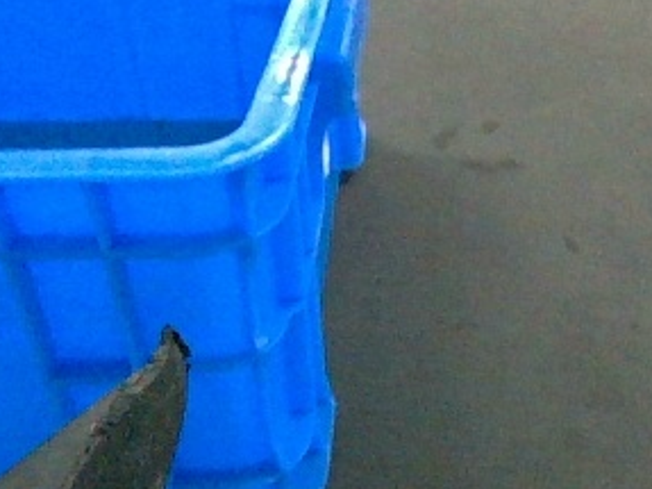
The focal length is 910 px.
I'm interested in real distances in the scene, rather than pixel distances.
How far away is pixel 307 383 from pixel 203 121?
0.293m

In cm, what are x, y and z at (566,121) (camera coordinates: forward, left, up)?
(61.0, -16.6, 8.5)

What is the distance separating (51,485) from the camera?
8.4 centimetres

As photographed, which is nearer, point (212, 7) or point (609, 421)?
point (609, 421)

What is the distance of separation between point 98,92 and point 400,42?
0.260 m

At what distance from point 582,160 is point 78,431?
1.680 ft

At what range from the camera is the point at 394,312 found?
0.451m

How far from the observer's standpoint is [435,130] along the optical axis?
1.983 feet

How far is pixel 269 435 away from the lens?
32.6 centimetres

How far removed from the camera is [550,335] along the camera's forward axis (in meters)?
0.430

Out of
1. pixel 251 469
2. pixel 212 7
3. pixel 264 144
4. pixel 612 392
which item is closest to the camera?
pixel 264 144

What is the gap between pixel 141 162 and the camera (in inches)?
9.74

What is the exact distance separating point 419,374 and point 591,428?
0.264 feet

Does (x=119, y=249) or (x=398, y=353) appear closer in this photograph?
(x=119, y=249)

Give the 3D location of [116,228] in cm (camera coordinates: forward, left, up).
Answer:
(26.7, 5.8, 0.5)

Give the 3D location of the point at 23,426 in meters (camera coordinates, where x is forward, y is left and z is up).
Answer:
(0.319, 0.097, -0.059)

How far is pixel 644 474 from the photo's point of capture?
359 millimetres

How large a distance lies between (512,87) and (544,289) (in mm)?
247

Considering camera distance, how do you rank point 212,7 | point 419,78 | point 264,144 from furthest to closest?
point 419,78 → point 212,7 → point 264,144

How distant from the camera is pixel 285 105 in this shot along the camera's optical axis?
0.267 metres

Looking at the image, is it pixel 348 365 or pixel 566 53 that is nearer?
pixel 348 365

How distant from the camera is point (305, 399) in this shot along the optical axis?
34.6cm

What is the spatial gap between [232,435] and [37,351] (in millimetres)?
71
